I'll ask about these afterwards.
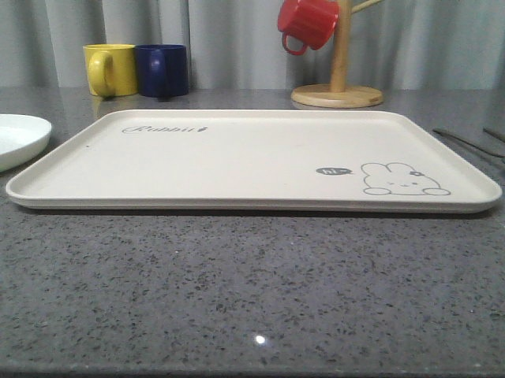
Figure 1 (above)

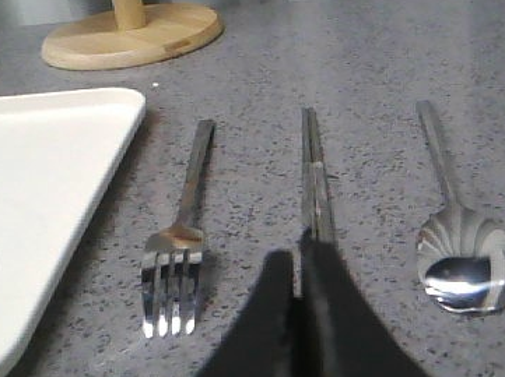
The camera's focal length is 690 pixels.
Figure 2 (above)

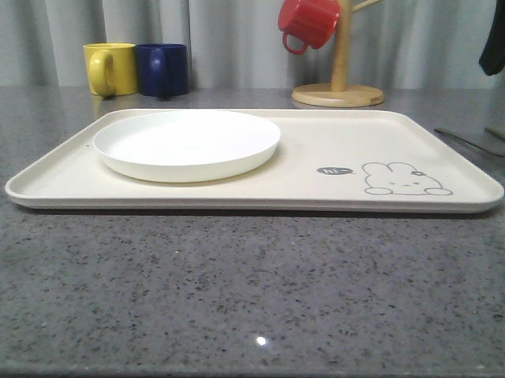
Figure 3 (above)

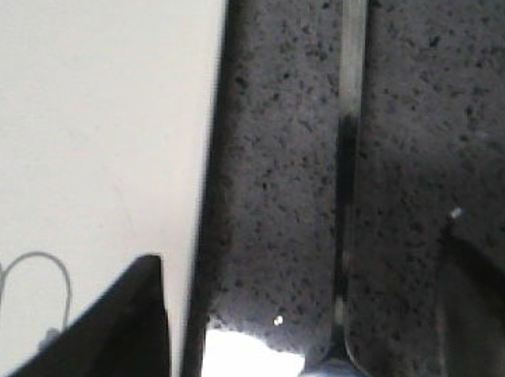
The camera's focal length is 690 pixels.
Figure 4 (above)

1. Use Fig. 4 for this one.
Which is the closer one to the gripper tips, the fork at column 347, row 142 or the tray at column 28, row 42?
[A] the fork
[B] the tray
[A] the fork
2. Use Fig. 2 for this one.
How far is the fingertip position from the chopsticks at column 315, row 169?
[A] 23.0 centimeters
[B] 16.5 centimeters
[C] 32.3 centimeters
[A] 23.0 centimeters
